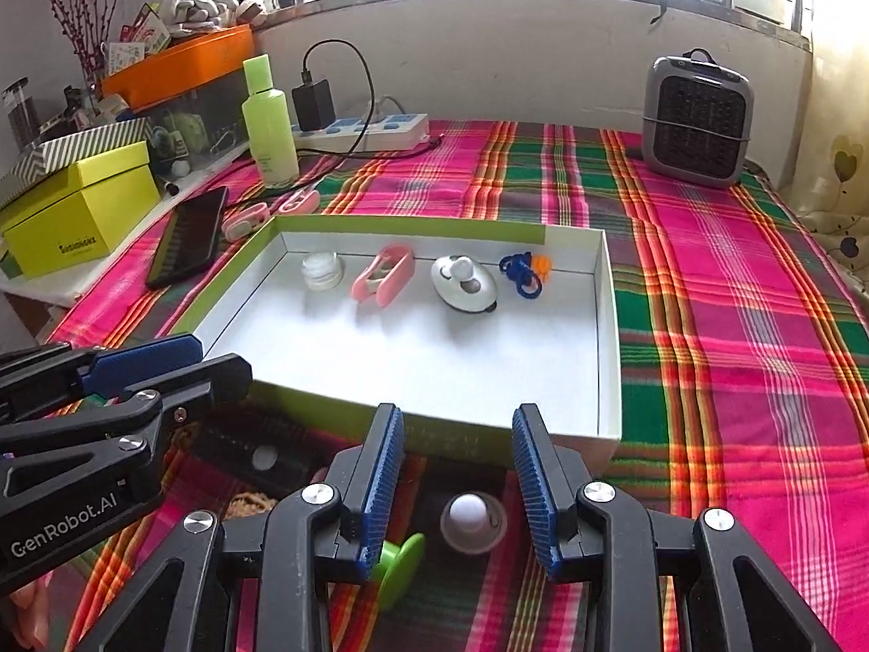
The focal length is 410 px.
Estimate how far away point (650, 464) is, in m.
0.163
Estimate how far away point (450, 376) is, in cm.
21.0
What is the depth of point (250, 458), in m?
0.157
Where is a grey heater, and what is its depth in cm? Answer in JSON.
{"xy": [700, 126], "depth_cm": 32.0}
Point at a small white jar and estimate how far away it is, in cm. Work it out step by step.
Position in the image: (322, 269)
Endpoints: (301, 271), (343, 271)
Size in the image = 343 − 301 = 42 px
True size ≈ 2.9 cm
Depth = focal length × true size ÷ size in the image = 410 × 2.9 ÷ 42 = 28.3 cm
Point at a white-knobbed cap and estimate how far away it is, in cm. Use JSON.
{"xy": [472, 519], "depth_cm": 12.8}
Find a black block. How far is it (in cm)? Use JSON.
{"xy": [265, 453], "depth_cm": 15.9}
